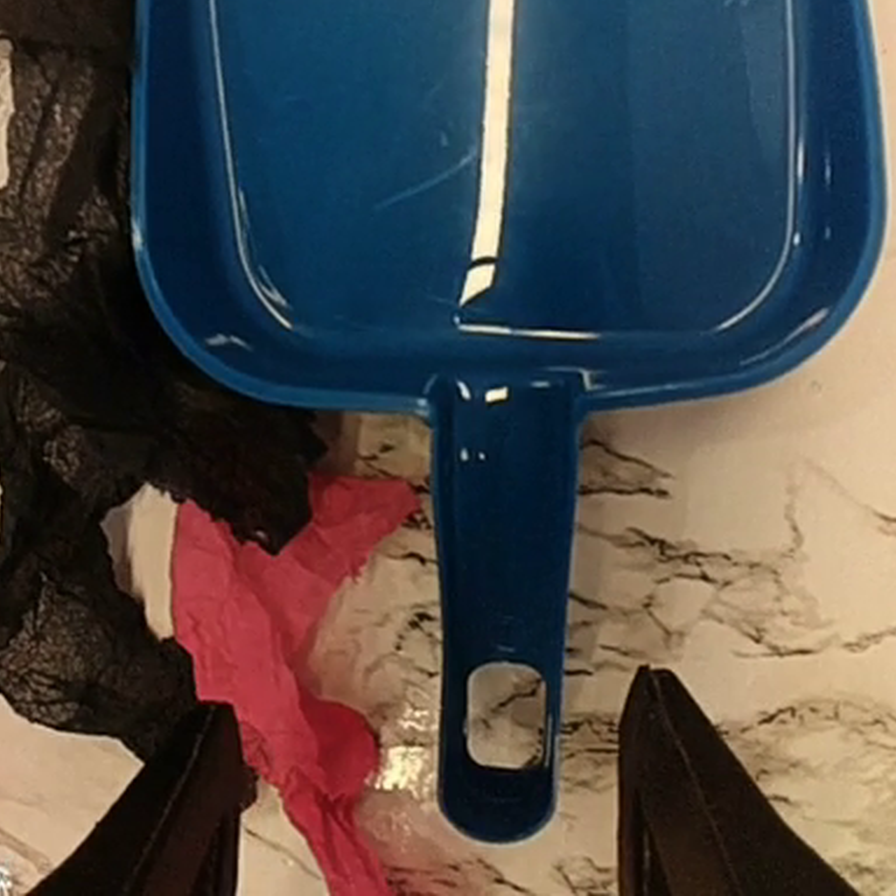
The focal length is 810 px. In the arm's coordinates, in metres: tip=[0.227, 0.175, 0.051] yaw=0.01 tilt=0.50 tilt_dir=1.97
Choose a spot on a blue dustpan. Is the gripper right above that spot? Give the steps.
Blue dustpan: pixel (512, 131)
Going straight down, the gripper lands at: (433, 660)
Gap right in the picture ≈ 0.012 m
Gap up in the picture ≈ 0.085 m
Picture right, in the arm's axes = (cos(yaw), sin(yaw)) = (cos(0.01), sin(0.01)) = (1.000, 0.010)
Picture up, in the arm's axes = (-sin(yaw), cos(yaw)) = (-0.010, 1.000)
Move = gap right × picture right + gap up × picture up = 0.012 × (1.000, 0.010) + 0.085 × (-0.010, 1.000) = (0.011, 0.085) m
Target = tip + move = (0.227, 0.175) + (0.011, 0.085) = (0.238, 0.260) m
Distance to move = √(0.011² + 0.085²) = 0.086 m
Lined up (within 0.02 m)? 0.086 ≥ 0.02, so no
